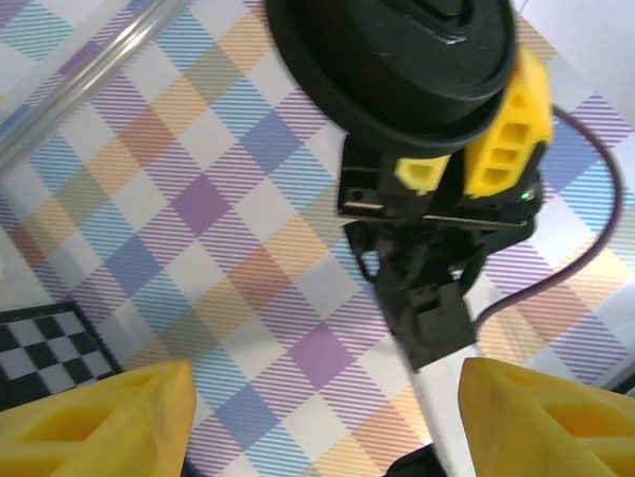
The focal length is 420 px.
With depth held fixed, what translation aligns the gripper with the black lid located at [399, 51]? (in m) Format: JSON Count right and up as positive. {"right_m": 0.019, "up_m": 0.065}
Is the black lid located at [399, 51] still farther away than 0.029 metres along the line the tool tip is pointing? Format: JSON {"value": true}
